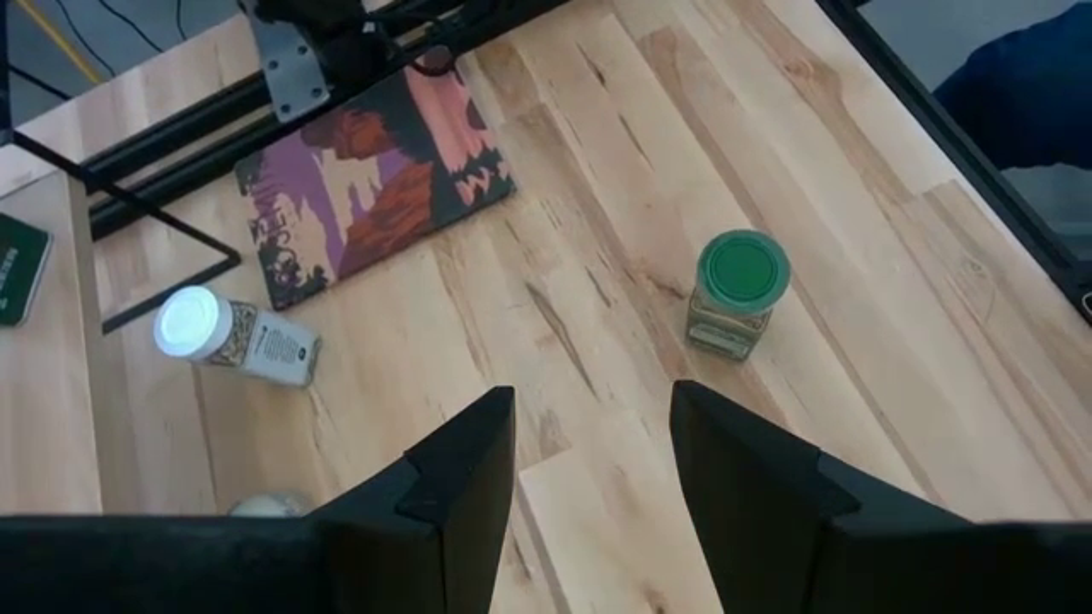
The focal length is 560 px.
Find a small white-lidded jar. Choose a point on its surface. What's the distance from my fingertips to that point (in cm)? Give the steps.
Where the fingertips would meet: at (601, 409), depth ≈ 11.0 cm
Small white-lidded jar: at (214, 331), depth ≈ 32.5 cm
Forward = object depth − fingertip depth = 32.5 − 11.0 = 21.5 cm
Right of the fingertips ≈ -20.9 cm
Down from the fingertips ≈ -0.8 cm
Total distance = √(forward² + right² + down²) = √(21.5² + (-20.9)² + (-0.8)²) = 30.0 cm
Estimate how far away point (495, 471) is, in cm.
8.2
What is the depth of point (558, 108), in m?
0.452
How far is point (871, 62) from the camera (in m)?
0.413
